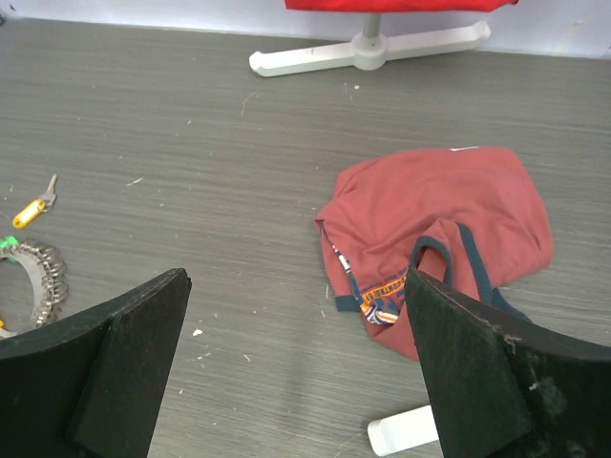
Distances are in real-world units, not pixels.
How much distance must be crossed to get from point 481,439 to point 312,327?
12.93 inches

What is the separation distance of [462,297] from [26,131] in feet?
2.31

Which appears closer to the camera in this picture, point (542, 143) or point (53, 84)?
point (542, 143)

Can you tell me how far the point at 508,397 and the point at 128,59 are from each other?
2.448 feet

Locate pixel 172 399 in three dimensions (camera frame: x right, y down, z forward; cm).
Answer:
(-13.3, 17.3, 38.8)

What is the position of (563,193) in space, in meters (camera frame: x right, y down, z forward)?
(0.327, -0.050, 0.460)

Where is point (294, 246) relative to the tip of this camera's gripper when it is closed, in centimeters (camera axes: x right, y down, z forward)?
(-0.5, -0.2, 30.8)

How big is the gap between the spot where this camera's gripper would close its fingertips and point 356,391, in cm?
27.5

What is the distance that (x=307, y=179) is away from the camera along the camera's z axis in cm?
50.0

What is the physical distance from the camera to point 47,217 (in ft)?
1.67

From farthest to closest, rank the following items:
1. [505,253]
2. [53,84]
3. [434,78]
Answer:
[53,84] > [434,78] > [505,253]

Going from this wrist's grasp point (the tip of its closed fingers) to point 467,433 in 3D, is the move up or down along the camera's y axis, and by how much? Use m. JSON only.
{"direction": "down", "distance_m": 0.033}

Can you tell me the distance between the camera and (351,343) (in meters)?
0.40

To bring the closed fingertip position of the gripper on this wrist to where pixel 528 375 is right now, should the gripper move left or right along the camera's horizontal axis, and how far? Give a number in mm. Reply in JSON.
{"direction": "right", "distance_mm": 45}

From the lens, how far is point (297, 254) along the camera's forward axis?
0.45 metres

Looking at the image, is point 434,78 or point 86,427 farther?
point 434,78

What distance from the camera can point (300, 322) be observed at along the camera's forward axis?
41.4 cm

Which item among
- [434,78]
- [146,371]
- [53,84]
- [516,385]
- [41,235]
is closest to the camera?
[516,385]

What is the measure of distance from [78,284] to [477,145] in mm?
545

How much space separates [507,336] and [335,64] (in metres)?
0.58

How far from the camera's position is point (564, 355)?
6.1 centimetres

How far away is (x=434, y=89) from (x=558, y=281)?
31.7 centimetres

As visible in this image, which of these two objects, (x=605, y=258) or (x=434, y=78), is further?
(x=434, y=78)

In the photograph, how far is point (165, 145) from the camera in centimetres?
54.9

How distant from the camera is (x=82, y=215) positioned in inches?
19.86

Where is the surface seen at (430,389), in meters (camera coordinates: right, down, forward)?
(0.042, 0.051, 0.122)

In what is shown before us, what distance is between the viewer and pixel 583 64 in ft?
1.82
